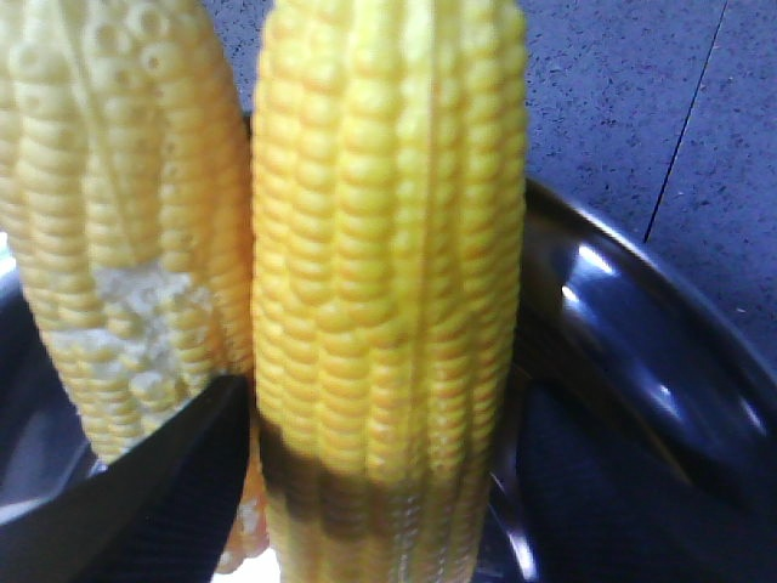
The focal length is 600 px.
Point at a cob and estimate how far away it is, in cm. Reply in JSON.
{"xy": [390, 118], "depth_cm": 7.5}
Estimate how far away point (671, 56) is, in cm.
27.0
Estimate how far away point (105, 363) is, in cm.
10.5
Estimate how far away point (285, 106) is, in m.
0.079
